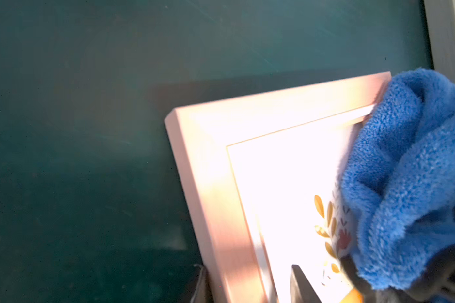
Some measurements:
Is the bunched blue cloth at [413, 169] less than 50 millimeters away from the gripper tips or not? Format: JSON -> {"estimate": false}
